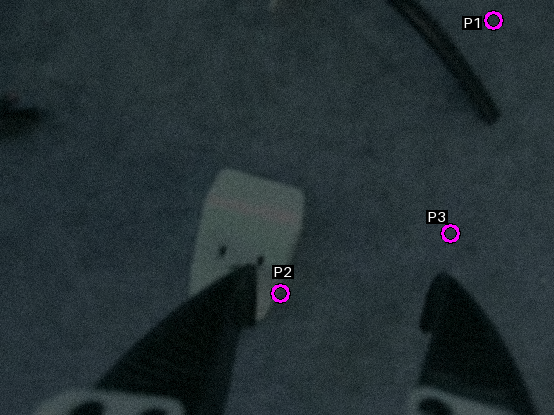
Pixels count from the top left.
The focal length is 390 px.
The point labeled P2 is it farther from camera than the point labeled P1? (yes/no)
yes
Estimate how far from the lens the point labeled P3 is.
140 mm
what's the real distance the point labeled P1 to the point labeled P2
113 mm
